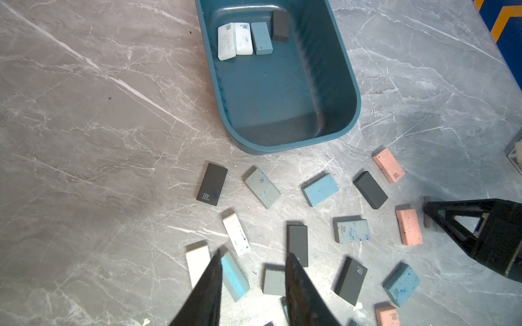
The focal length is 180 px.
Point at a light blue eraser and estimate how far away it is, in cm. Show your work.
Position in the image: (261, 40)
Edges: (257, 22), (265, 54)
Size in the image = √((265 - 257)² + (54 - 22)²) = 33 px
Real size ≈ 4.9 cm
Distance = focal length × real size / size in the image = 180 × 4.9 / 33 = 26.7 cm
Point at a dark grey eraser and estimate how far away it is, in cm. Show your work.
Position in the image: (365, 182)
Edges: (359, 175), (381, 204)
Size in the image = √((381 - 359)² + (204 - 175)²) = 36 px
Real size ≈ 4.8 cm
Distance = focal length × real size / size in the image = 180 × 4.8 / 36 = 24.0 cm
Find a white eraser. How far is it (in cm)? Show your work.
Position in the image: (227, 30)
Edges: (227, 24), (227, 59)
Size in the image = 59 - 24 = 35 px
Real size ≈ 4.8 cm
Distance = focal length × real size / size in the image = 180 × 4.8 / 35 = 24.7 cm
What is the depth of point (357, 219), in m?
0.243
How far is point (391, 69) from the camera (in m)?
0.316
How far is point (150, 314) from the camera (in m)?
0.195
